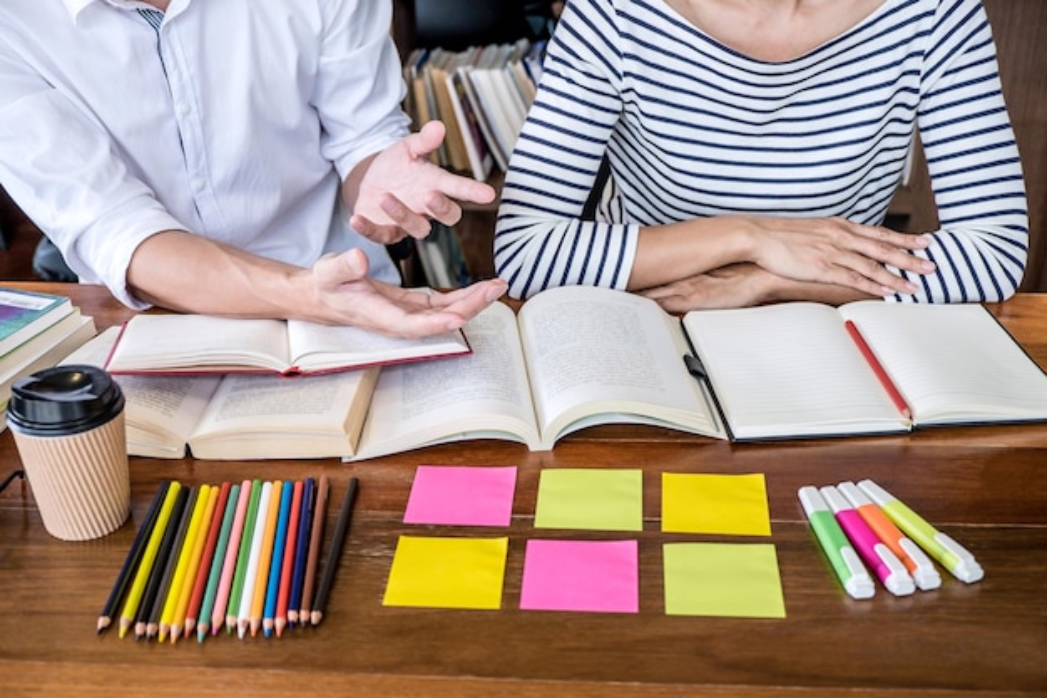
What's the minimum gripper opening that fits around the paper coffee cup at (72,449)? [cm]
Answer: 7.3
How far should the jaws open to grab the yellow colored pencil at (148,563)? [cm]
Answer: 0.7
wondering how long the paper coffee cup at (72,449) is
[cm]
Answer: 12.0
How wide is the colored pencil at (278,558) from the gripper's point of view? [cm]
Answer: 0.7
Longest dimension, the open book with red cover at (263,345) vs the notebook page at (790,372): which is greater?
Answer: open book with red cover
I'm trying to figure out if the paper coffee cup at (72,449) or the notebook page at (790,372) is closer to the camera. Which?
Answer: paper coffee cup
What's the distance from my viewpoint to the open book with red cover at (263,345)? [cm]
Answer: 127.6
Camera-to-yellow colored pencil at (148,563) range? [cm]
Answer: 107.7
